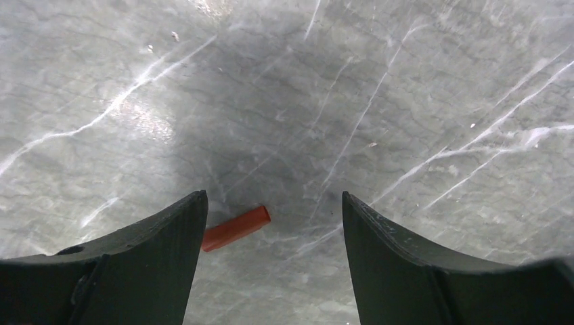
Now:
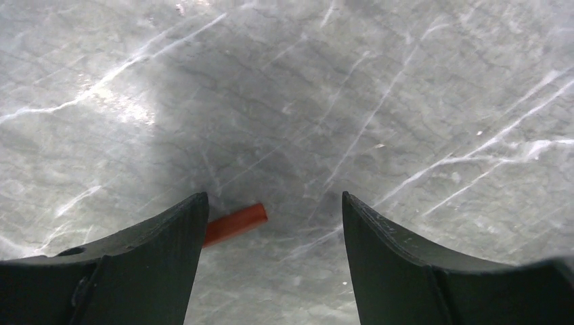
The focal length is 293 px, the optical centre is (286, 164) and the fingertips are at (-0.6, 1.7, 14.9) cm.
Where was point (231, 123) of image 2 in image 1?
[229, 133]
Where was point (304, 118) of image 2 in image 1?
[296, 123]
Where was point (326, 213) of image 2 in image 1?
[327, 211]
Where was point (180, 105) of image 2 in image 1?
[182, 121]
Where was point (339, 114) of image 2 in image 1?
[330, 118]
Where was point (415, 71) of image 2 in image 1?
[400, 71]
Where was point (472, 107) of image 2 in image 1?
[462, 101]
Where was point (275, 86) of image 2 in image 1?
[266, 96]
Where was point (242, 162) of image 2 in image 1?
[242, 168]
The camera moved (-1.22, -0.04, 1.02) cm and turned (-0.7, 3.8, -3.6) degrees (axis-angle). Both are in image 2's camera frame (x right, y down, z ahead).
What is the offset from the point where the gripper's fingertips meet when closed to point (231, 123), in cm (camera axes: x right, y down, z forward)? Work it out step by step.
Same point in image 1: (229, 133)
Lens distortion: small
Corrected for the turn = (229, 133) rotated by (0.7, -3.8, 3.6) degrees = (211, 125)
Disparity in x = 211 − 231 = -20 px
Pixels from centre = 211 − 286 = -75 px
Depth = (focal length × move right − pixels from centre × move ahead) ÷ disparity = (293 × (-1.22) − (-75) × 1.02) ÷ (-20) = (-357.46 − (-76.5)) ÷ (-20) = -280.96 ÷ (-20) = 14.0 cm
Right of the camera = (x − centre x) × depth ÷ focal length = (231 − 286) × 14.0 ÷ 293 = -2.6 cm
Down from the camera = (y − centre y) × depth ÷ focal length = (123 − 164) × 14.0 ÷ 293 = -2.0 cm
Offset = (right, down, depth) − fingertips = (-2.6, -2.0, 14.0) − (-0.6, 1.7, 14.9) = (-2.0, -3.7, -0.9) cm
Would closing now pinch that exact spot? no
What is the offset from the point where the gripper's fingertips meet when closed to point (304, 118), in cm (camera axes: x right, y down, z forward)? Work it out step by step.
Same point in image 1: (296, 123)
Lens distortion: small
Corrected for the turn = (296, 123) rotated by (0.7, -3.8, 3.6) degrees = (279, 119)
Disparity in x = 279 − 304 = -25 px
Pixels from centre = 279 − 286 = -7 px
Depth = (focal length × move right − pixels from centre × move ahead) ÷ disparity = (293 × (-1.22) − (-7) × 1.02) ÷ (-25) = (-357.46 − (-7.14)) ÷ (-25) = -350.32 ÷ (-25) = 14.0 cm
Right of the camera = (x − centre x) × depth ÷ focal length = (304 − 286) × 14.0 ÷ 293 = 0.9 cm
Down from the camera = (y − centre y) × depth ÷ focal length = (118 − 164) × 14.0 ÷ 293 = -2.2 cm
Offset = (right, down, depth) − fingertips = (0.9, -2.2, 14.0) − (-0.6, 1.7, 14.9) = (1.5, -3.9, -0.9) cm
Would closing now pinch that exact spot? no
